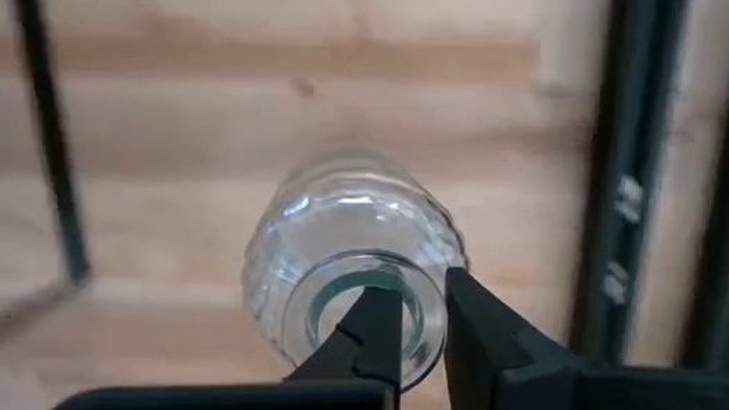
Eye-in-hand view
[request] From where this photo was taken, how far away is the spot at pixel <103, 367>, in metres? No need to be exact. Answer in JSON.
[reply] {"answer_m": 0.22}
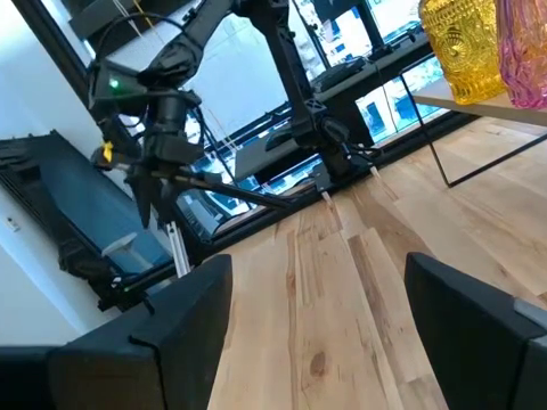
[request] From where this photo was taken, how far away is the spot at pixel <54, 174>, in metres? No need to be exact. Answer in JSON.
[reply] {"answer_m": 3.13}
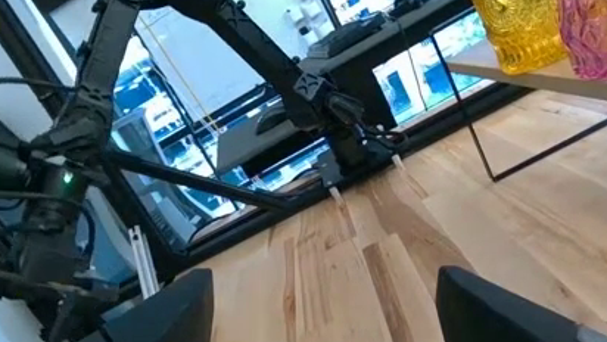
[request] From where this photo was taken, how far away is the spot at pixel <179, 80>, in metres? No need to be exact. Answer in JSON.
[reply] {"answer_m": 3.49}
